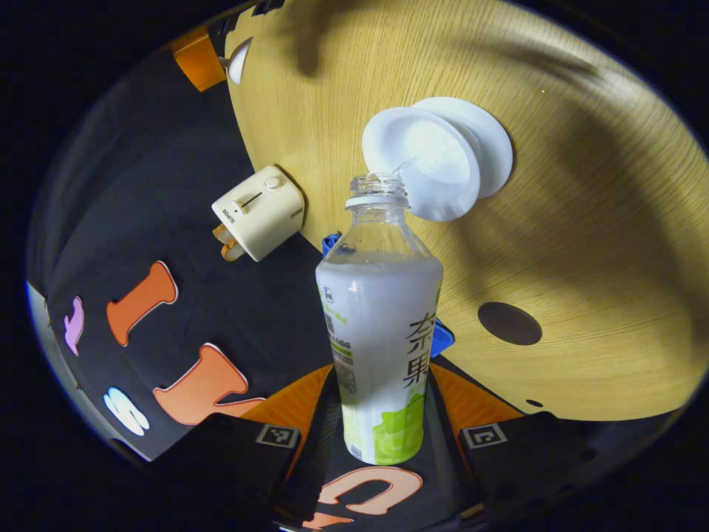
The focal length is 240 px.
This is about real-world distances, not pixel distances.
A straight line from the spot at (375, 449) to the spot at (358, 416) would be 37 millimeters long.
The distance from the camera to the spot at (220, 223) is 594 millimeters.
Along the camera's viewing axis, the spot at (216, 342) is 482 millimeters out.
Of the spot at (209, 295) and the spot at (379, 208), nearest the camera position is the spot at (379, 208).
